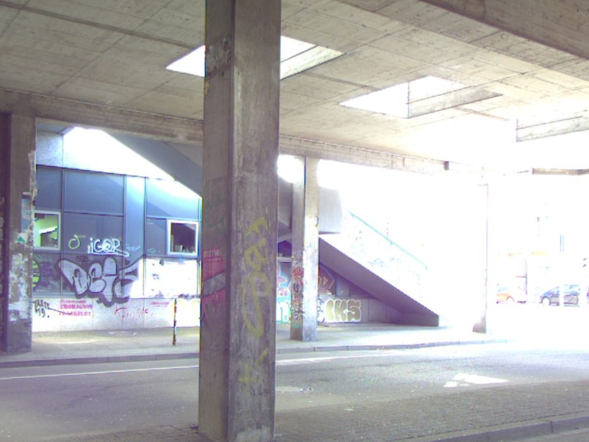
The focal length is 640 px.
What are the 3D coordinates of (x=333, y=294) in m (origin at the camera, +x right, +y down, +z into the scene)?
(1.25, 2.38, 21.37)

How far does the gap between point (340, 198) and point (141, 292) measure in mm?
7773

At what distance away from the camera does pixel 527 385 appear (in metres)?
8.42

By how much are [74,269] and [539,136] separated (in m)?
12.0

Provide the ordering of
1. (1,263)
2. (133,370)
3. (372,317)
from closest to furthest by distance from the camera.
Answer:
(133,370)
(1,263)
(372,317)

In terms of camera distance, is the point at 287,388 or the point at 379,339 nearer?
the point at 287,388

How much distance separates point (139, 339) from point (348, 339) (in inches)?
196

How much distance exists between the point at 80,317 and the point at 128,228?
8.67 ft

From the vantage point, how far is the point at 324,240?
1905 centimetres

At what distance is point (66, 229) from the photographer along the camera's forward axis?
16.0 meters

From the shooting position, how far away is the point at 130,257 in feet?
55.7

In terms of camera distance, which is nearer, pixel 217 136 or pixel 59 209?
pixel 217 136

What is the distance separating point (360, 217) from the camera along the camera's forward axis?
1978 centimetres

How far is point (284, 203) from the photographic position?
53.9 feet

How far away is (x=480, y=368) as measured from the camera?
1086cm

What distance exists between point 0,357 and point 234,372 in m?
7.16

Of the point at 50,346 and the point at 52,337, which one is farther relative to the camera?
the point at 52,337

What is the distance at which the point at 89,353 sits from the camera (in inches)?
451

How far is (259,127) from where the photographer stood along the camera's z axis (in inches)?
215

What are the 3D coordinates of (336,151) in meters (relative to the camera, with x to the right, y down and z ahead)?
(1.04, -1.70, 16.88)

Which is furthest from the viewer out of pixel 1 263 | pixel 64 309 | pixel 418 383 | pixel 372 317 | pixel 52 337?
pixel 372 317

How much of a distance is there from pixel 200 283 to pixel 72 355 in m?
6.95

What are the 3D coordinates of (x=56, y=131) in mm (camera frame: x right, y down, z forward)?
(-6070, -2194, 15993)
